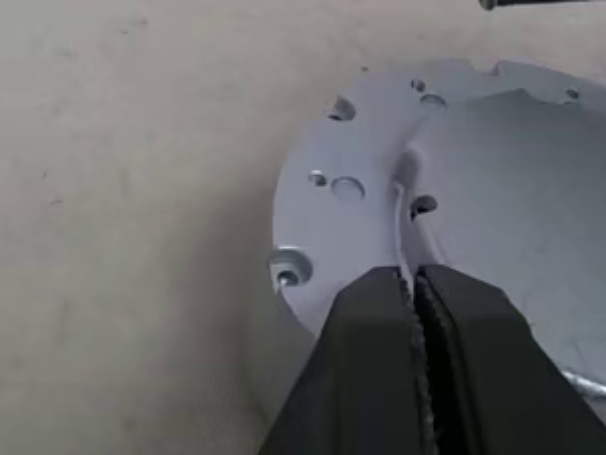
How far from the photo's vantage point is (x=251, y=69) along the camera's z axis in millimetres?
174

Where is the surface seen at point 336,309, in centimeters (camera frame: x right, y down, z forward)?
(0.4, 0.9, 8.3)

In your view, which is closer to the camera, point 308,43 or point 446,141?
point 446,141

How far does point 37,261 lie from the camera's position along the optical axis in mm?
130

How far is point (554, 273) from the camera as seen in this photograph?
0.112 m

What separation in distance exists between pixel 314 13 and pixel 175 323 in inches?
3.89

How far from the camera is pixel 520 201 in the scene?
0.398 ft

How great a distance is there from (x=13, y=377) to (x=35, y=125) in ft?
0.171

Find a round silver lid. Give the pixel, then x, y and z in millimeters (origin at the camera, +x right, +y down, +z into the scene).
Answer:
(592,247), at (44, 3, 118)

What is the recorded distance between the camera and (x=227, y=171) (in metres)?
0.152

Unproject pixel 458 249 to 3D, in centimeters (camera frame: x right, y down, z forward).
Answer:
(2.2, 0.3, 11.2)

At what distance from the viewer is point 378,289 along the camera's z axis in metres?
0.090

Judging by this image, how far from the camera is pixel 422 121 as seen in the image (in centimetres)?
13.2

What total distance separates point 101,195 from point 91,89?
0.091 feet

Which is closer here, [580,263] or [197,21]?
[580,263]

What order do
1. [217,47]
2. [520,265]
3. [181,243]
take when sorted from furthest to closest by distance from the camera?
[217,47]
[181,243]
[520,265]

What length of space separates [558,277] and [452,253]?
16mm

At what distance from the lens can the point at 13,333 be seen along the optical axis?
121 millimetres
